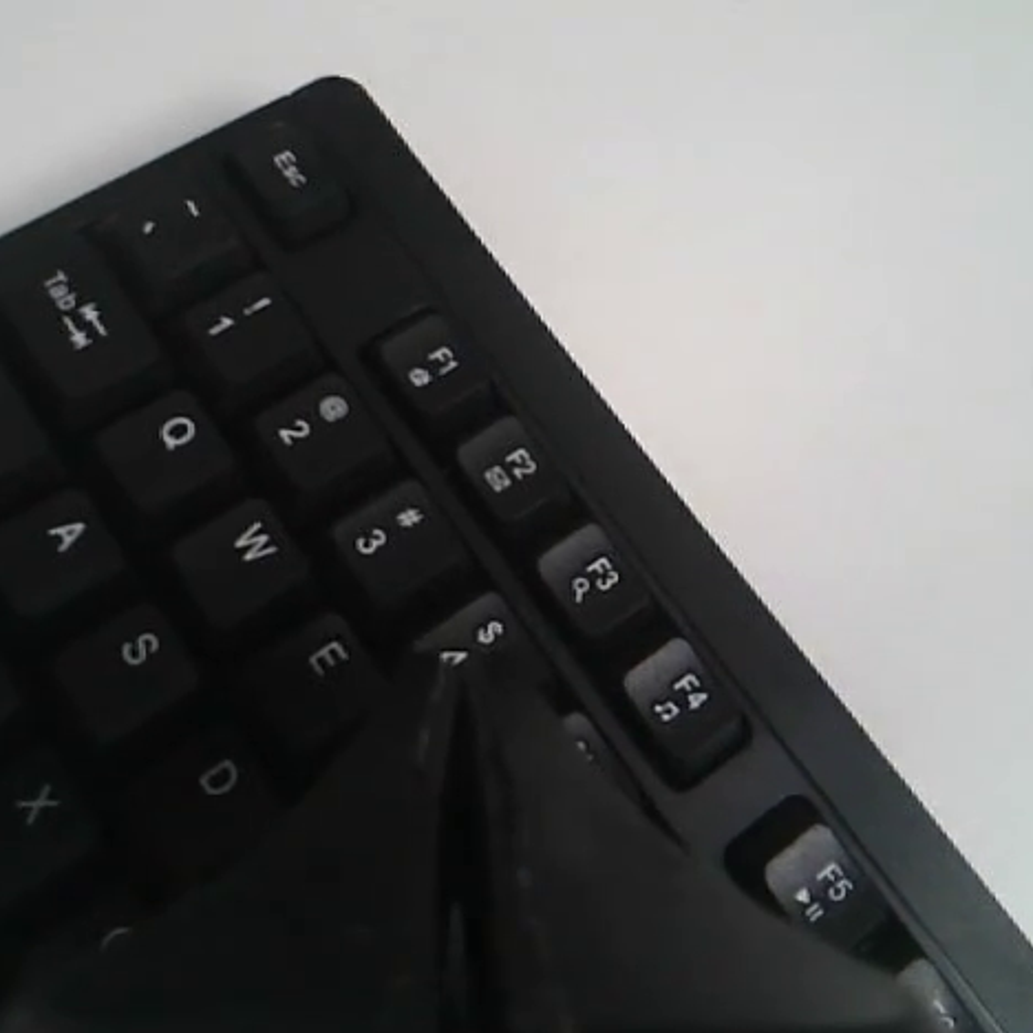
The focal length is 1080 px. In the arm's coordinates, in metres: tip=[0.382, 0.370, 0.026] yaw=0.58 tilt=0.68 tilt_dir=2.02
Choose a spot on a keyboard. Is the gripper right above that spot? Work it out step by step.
Keyboard: pixel (109, 506)
Spot straight below the gripper: (436, 797)
Offset right in the picture ≈ -0.044 m
Offset up in the picture ≈ 0.037 m
Picture right, in the arm's axes = (cos(yaw), sin(yaw)) = (cos(0.58), sin(0.58)) = (0.836, 0.548)
Picture up, in the arm's axes = (-sin(yaw), cos(yaw)) = (-0.548, 0.836)
Move = offset right * picture right + offset up * picture up = -0.044 * (0.836, 0.548) + 0.037 * (-0.548, 0.836) = (-0.057, 0.007) m
Target = tip + move = (0.382, 0.370) + (-0.057, 0.007) = (0.325, 0.377) m
Distance to move = sqrt((-0.057)^2 + 0.007^2) = 0.057 m
Lined up (within 0.02 m)? 0.057 >= 0.02, so no
